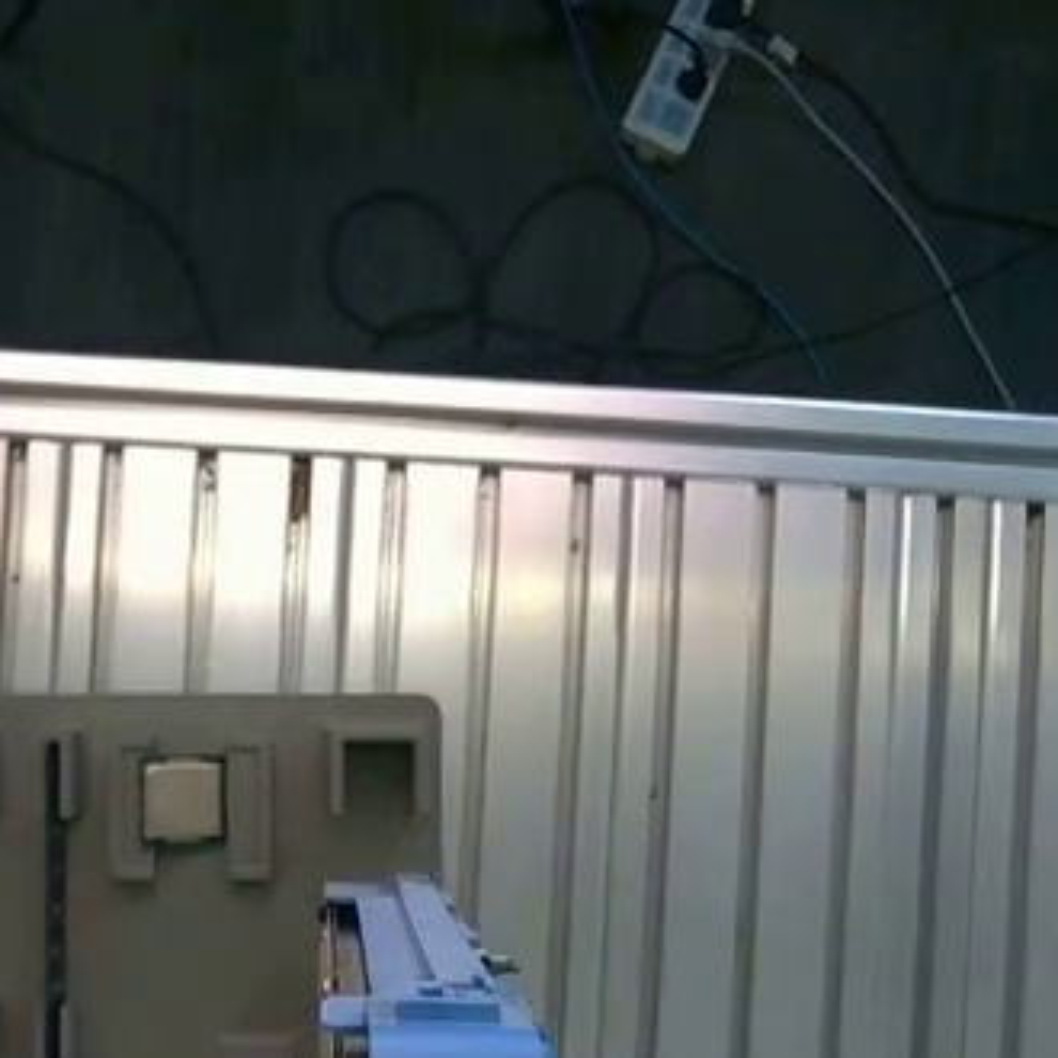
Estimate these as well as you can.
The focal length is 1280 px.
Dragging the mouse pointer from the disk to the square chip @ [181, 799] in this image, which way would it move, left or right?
left
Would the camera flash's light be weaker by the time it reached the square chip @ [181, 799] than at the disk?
yes
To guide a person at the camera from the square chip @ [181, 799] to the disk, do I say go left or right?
right
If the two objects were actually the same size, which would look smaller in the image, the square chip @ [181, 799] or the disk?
the square chip
